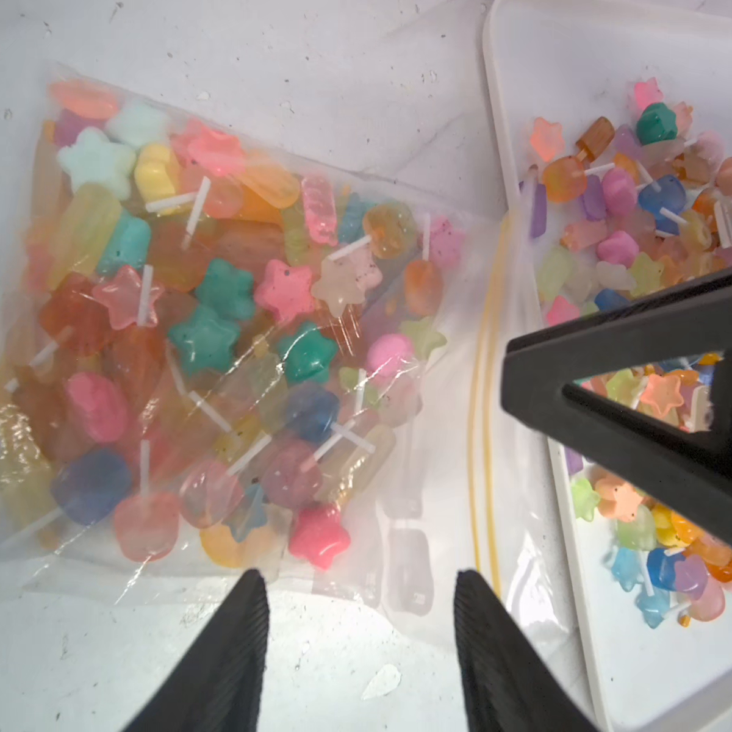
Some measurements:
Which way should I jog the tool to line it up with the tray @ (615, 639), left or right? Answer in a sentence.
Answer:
Relative to the gripper, the tray @ (615, 639) is on the right.
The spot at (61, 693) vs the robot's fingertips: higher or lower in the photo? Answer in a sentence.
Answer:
The spot at (61, 693) is lower in the photo.
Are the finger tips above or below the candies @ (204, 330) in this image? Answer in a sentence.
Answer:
The finger tips appear below the candies @ (204, 330) in the image.
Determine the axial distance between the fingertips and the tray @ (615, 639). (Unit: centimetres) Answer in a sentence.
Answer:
The approach-axis offset between the TCP and the tray @ (615, 639) is 6.9 centimetres.
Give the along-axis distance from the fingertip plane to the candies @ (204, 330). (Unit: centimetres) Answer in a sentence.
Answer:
Measured along the approach axis, the fingertips are short of the candies @ (204, 330) by 7.4 centimetres.
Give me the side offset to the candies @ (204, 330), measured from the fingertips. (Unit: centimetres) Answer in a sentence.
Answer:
The side offset from the fingertips to the candies @ (204, 330) works out to 5.9 centimetres left.
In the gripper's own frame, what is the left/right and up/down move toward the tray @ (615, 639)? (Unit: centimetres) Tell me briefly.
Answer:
Go 13.0 centimetres right and 13.3 centimetres down.
